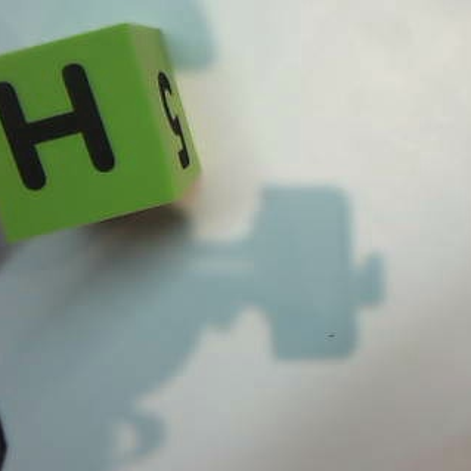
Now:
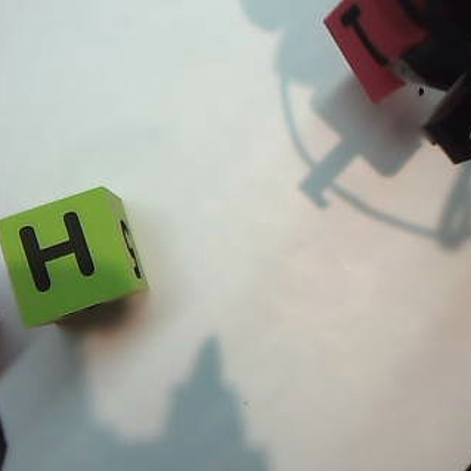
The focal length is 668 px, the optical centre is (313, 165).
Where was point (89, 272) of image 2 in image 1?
[106, 165]
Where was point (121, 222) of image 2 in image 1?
[160, 76]
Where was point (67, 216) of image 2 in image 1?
[68, 70]
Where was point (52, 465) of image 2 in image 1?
[66, 392]
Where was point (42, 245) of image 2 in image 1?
[29, 117]
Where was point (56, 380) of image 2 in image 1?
[70, 285]
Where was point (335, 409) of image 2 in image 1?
[455, 359]
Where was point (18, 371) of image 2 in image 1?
[16, 269]
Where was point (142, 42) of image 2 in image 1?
out of view
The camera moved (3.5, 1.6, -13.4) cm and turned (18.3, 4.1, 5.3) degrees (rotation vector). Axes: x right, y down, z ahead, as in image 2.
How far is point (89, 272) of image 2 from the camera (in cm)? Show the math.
Match in image 1: (106, 165)
Lens distortion: small
Corrected for the turn = (106, 165) rotated by (-18.3, -4.1, -5.3) degrees = (49, 413)
Disparity in y = 413 - 272 = 141 px
Pixels from centre = 413 - 165 = 248 px
Depth = (focal length * move down - pixels from centre * move ahead) / disparity = (668 * 1.6 - 248 * (-13.4)) / 141 = (1068.8 - (-3323.2)) / 141 = 4392 / 141 = 31.1 cm
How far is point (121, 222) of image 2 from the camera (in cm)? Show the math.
Match in image 1: (160, 76)
Lens distortion: small
Corrected for the turn = (160, 76) rotated by (-18.3, -4.1, -5.3) degrees = (108, 309)
Disparity in y = 309 - 222 = 87 px
Pixels from centre = 309 - 165 = 144 px
Depth = (focal length * move down - pixels from centre * move ahead) / disparity = (668 * 1.6 - 144 * (-13.4)) / 87 = (1068.8 - (-1929.6)) / 87 = 2998.4 / 87 = 34.5 cm
